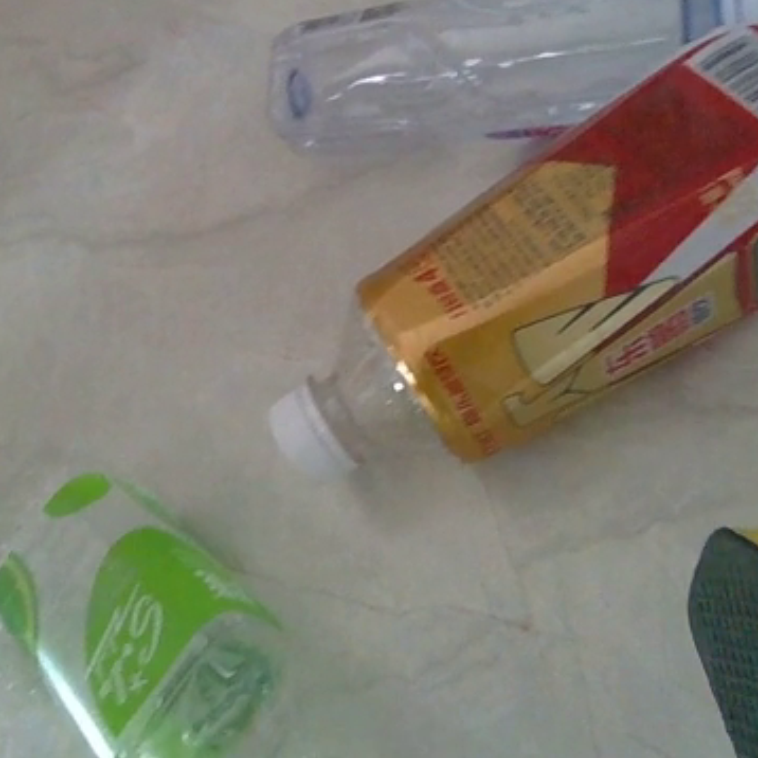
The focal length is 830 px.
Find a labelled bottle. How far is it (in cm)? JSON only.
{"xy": [735, 176], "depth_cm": 20.9}
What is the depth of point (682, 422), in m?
0.246
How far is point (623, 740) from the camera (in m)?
0.213
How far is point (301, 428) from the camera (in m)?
0.250
